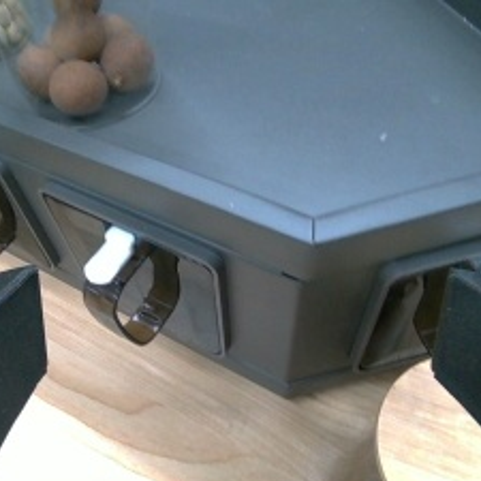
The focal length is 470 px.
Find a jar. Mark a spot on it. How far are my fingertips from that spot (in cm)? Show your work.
Where the fingertips would meet: pixel (234, 292), depth ≈ 11.2 cm
Jar: pixel (78, 52), depth ≈ 17.0 cm
Ahead = object depth - fingertip depth = 17.0 - 11.2 = 5.8 cm
Right of the fingertips ≈ -5.3 cm
Down from the fingertips ≈ -8.4 cm
Straight-line distance = sqrt(ahead^2 + right^2 + down^2) = sqrt(5.8^2 + (-5.3)^2 + (-8.4)^2) = 11.5 cm
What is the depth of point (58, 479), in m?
0.23
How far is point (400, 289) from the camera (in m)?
0.15
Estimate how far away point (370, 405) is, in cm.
23.5
